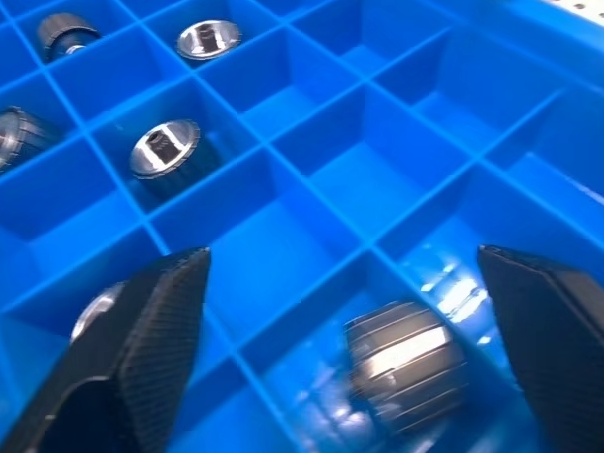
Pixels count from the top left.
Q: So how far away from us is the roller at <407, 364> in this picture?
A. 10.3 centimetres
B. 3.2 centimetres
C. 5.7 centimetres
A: A
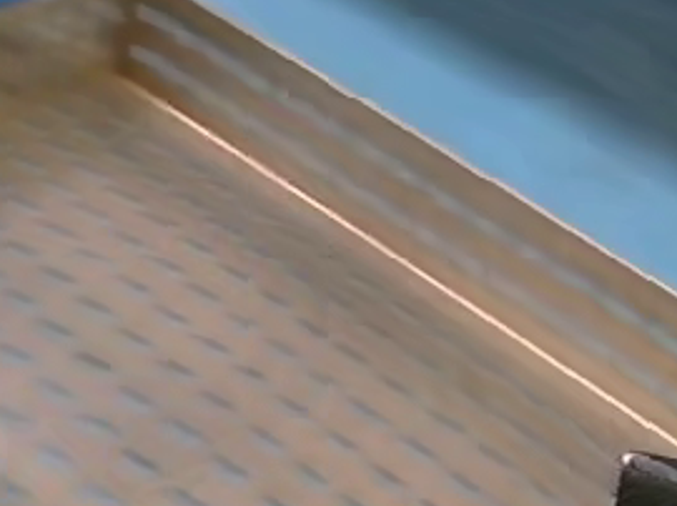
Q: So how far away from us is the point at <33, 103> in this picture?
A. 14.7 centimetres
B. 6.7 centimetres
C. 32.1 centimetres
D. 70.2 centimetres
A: C
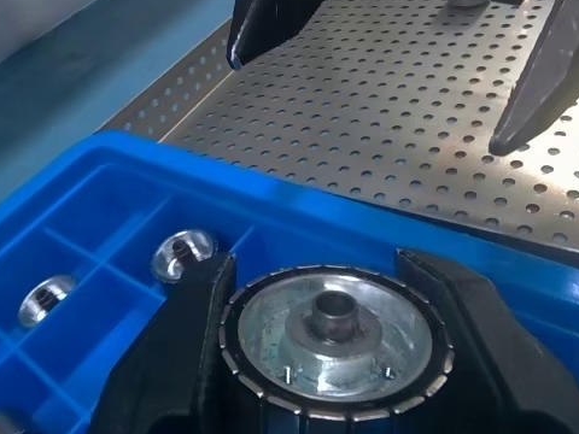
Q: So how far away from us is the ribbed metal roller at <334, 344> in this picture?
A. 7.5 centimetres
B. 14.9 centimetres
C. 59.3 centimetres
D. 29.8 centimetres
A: A
